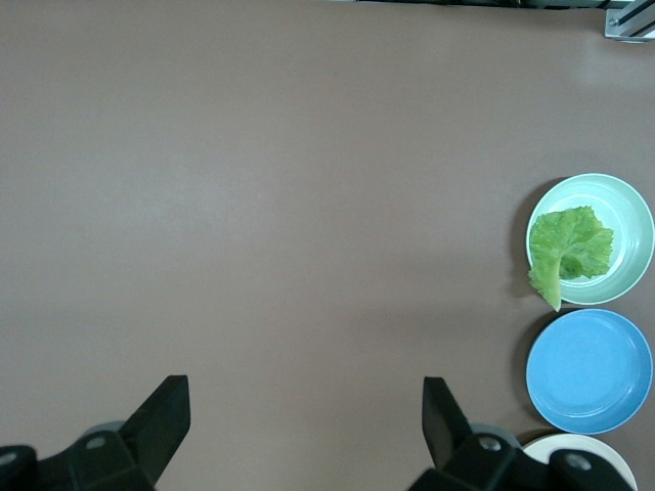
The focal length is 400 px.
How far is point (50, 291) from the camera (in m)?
0.603
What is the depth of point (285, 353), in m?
0.618
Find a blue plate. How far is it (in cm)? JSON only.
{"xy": [590, 370], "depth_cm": 62.6}
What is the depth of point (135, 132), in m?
0.592
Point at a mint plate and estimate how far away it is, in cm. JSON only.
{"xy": [626, 217], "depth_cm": 60.3}
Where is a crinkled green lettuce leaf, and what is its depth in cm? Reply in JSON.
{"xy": [570, 246], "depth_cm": 60.1}
